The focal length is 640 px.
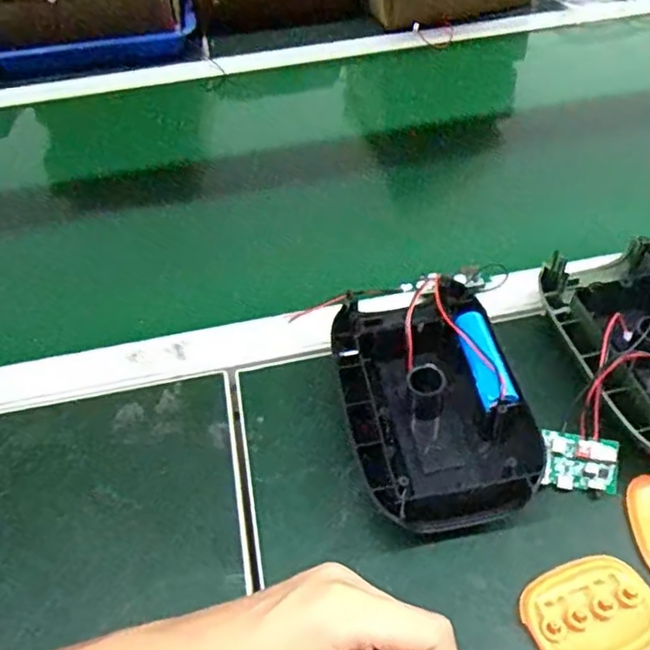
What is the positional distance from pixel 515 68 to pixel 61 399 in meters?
0.722

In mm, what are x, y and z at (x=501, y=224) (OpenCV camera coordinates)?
(262, -149, 952)

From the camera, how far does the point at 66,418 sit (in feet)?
1.306

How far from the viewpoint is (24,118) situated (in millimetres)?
794

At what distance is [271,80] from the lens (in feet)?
2.627

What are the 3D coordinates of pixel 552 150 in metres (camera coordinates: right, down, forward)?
(0.324, -0.248, 0.913)

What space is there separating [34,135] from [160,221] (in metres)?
0.263

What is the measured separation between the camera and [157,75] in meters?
0.789

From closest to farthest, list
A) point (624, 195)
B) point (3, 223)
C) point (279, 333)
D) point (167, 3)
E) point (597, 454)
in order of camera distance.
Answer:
point (597, 454) → point (279, 333) → point (3, 223) → point (167, 3) → point (624, 195)

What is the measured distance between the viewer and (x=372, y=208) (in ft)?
2.854

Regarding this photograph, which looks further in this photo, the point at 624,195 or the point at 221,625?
the point at 624,195

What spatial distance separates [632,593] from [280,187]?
23.16 inches

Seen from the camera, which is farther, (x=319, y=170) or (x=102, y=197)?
(x=319, y=170)

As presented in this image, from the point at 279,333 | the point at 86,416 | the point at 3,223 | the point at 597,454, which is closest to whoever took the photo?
the point at 597,454

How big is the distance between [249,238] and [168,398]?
39.4cm

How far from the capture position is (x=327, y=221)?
0.838 metres

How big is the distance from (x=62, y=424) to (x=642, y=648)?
33.6 centimetres

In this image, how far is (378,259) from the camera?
0.908m

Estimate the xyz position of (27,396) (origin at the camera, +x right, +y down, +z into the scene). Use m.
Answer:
(-0.185, 0.045, 0.404)

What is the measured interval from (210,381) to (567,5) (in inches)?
27.00

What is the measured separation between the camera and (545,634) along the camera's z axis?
0.292 metres

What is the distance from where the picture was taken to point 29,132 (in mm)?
802

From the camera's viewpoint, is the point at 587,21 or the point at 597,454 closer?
the point at 597,454
